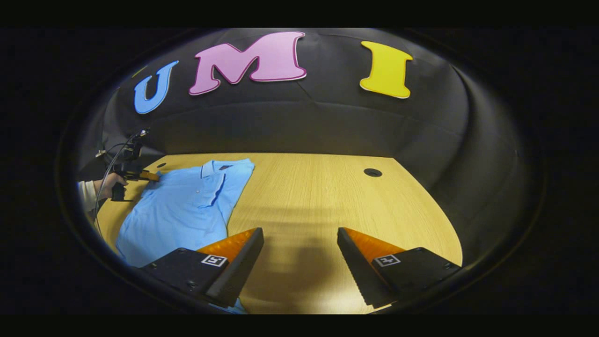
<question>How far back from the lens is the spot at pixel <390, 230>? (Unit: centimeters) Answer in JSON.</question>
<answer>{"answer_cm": 21.2}</answer>
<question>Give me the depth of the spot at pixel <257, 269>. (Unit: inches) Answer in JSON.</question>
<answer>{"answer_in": 6.2}</answer>
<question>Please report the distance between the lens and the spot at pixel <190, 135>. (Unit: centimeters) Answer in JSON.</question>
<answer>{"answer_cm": 46.2}</answer>
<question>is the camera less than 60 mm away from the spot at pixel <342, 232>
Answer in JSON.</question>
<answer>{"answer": false}</answer>
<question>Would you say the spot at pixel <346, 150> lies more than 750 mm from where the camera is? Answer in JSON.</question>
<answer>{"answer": false}</answer>
